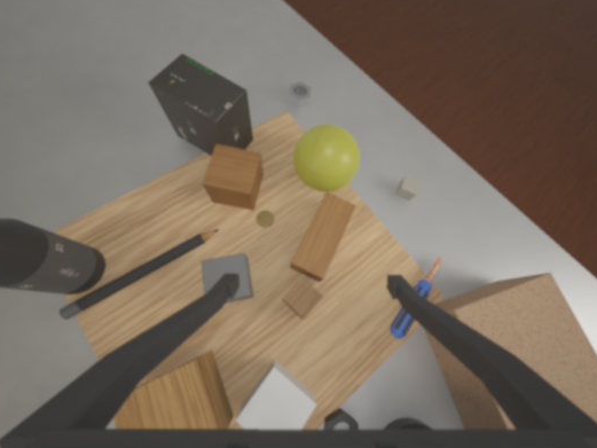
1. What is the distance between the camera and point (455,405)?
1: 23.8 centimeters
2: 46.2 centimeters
1
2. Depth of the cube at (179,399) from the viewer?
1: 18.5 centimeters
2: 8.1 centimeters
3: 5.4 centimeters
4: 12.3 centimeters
1
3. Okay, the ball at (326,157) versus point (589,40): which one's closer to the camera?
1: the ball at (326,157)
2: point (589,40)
1
